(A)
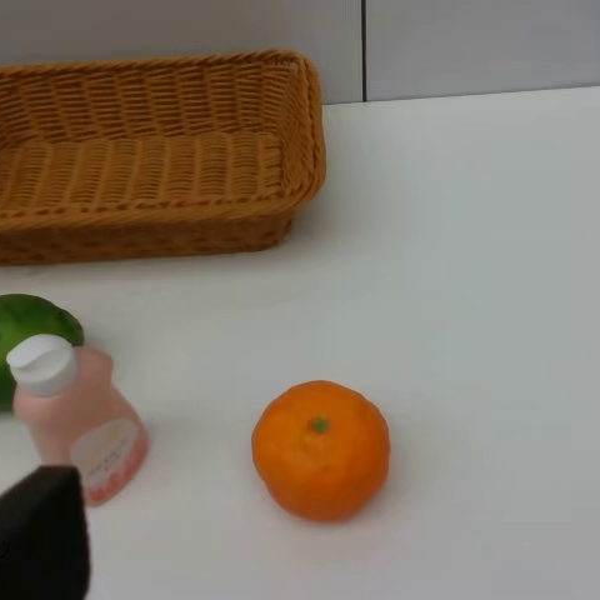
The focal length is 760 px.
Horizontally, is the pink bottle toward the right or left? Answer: left
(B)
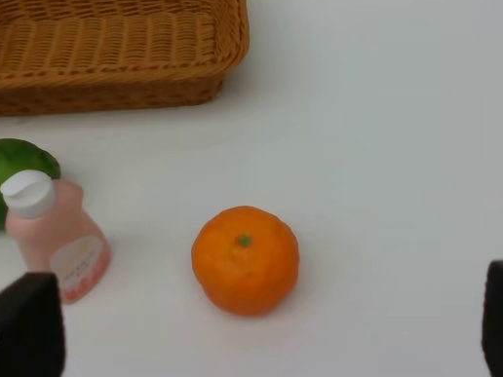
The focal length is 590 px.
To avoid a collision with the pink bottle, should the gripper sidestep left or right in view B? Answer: right
